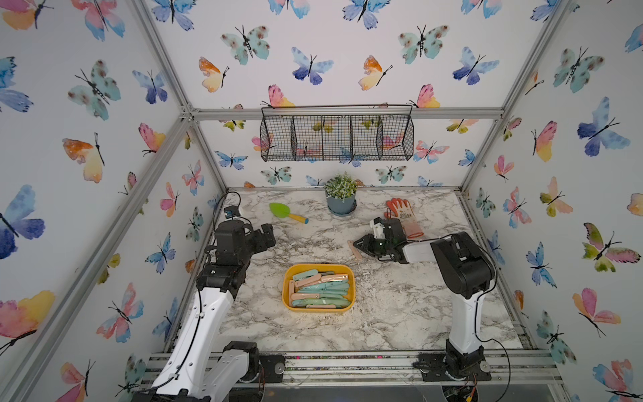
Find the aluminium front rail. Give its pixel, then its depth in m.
(335, 367), 0.767 m
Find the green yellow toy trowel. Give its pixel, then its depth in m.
(281, 210), 1.161 m
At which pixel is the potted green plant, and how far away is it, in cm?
(341, 189), 101.0 cm
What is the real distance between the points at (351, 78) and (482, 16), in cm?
41.4
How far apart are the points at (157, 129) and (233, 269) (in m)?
0.591
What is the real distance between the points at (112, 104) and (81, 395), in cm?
69.4
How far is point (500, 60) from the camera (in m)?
0.838
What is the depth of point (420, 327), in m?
0.832
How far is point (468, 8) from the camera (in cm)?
72.9
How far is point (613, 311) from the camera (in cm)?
60.0
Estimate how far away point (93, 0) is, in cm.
60.6
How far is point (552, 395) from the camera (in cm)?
71.5
